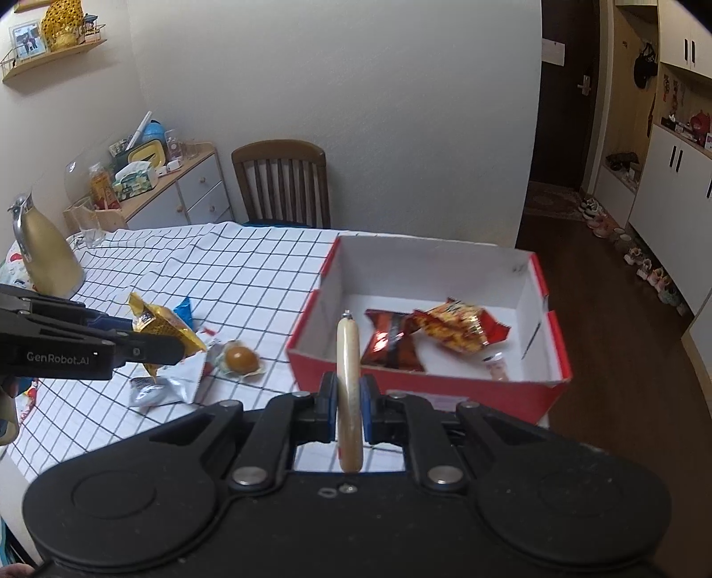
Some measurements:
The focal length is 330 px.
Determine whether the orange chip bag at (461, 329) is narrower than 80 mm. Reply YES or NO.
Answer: YES
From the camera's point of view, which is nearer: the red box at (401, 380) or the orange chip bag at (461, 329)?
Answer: the red box
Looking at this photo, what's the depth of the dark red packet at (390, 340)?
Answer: 38.8 cm
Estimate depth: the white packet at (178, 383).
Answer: 36.1 cm
